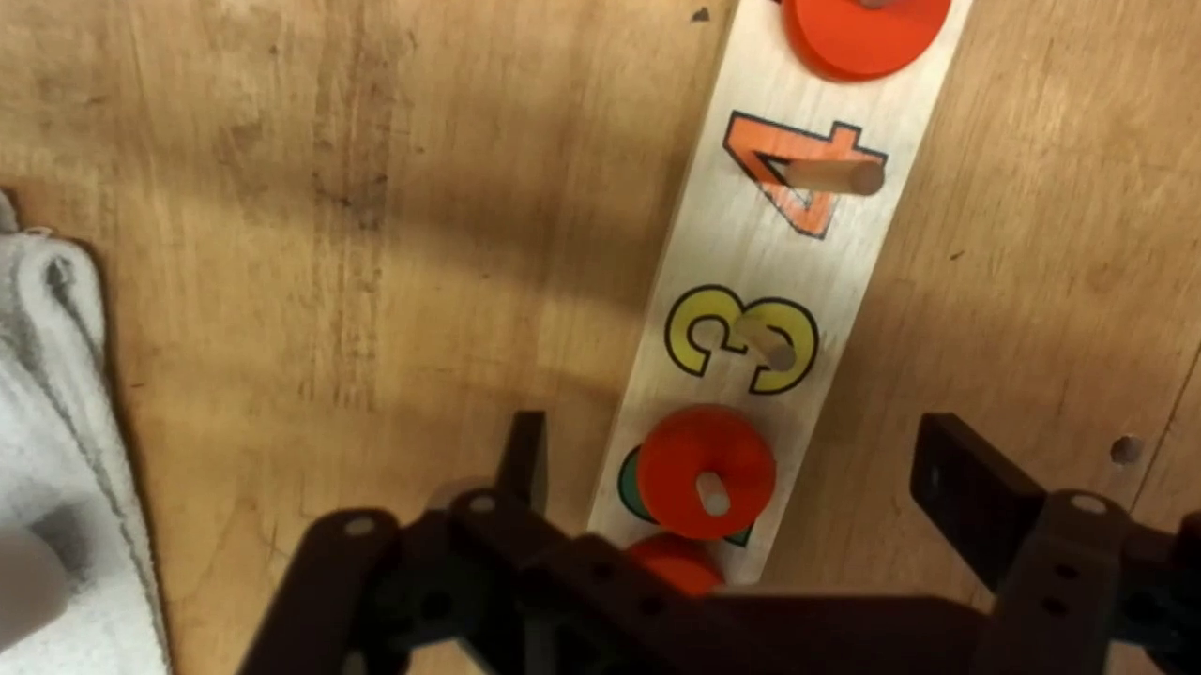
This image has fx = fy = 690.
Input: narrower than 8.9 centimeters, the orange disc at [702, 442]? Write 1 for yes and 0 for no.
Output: 1
